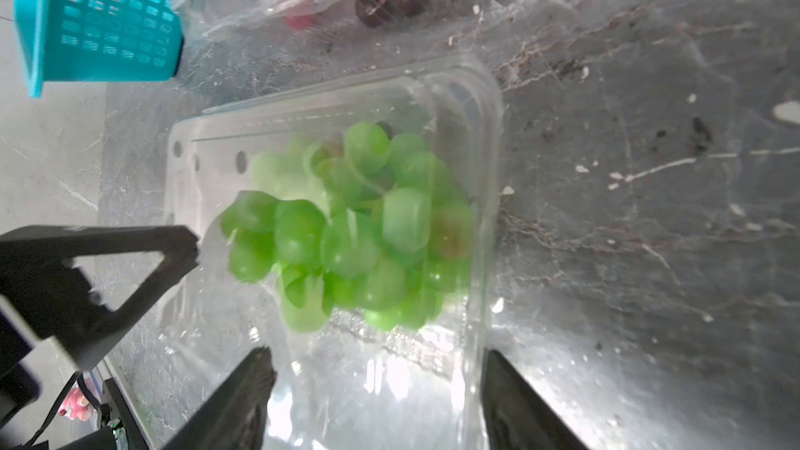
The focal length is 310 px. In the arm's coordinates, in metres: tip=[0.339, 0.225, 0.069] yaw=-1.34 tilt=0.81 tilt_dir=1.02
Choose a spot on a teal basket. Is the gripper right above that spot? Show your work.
Teal basket: at (99, 30)
Spot straight below the gripper: (458, 314)
Error right in the picture ≈ -0.280 m
Error up in the picture ≈ 0.184 m
Picture right, in the arm's axes = (cos(yaw), sin(yaw)) = (cos(-1.34), sin(-1.34)) = (0.229, -0.973)
Picture up, in the arm's axes = (-sin(yaw), cos(yaw)) = (0.973, 0.229)
Move = error right × picture right + error up × picture up = -0.280 × (0.229, -0.973) + 0.184 × (0.973, 0.229) = (0.115, 0.315) m
Goal = tip + move = (0.339, 0.225) + (0.115, 0.315) = (0.454, 0.540) m
Distance to move = √(0.115² + 0.315²) = 0.335 m
Lined up (within 0.02 m)? 0.335 ≥ 0.02, so no
